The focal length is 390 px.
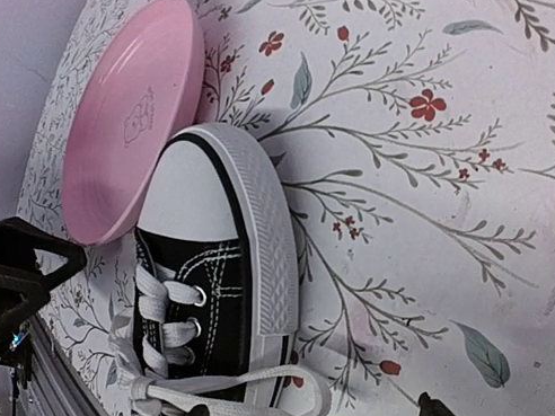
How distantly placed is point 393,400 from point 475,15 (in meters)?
0.154

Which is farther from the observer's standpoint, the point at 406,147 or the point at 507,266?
the point at 406,147

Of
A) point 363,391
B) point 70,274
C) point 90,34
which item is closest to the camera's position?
point 363,391

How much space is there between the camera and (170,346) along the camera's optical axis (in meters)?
0.153

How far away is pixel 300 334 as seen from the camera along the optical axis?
15.4 centimetres

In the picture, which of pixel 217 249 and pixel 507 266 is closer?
pixel 507 266

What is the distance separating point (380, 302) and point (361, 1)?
0.141 metres

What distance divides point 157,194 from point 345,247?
0.088 metres

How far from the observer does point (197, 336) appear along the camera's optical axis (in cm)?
15.7

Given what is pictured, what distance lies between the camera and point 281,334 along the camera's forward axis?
14.4cm

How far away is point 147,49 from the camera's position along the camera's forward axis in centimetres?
29.0

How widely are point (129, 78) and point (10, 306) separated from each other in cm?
20.3

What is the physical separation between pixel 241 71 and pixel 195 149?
0.077 meters

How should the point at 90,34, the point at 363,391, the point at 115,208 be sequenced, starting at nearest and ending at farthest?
the point at 363,391
the point at 115,208
the point at 90,34

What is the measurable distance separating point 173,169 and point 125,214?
6.2 centimetres

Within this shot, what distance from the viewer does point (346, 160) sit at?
0.512ft

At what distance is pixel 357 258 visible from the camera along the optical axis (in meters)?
0.144

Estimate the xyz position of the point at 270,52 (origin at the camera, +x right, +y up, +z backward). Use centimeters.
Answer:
(-0.5, 8.6, -20.2)

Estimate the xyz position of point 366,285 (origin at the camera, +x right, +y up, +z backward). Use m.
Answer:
(0.033, -0.029, -0.139)

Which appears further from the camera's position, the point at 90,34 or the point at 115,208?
the point at 90,34

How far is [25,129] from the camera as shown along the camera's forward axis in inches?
24.25

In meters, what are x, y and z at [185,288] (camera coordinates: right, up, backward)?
(-0.038, -0.032, -0.153)

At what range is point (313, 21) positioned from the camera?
0.611 feet
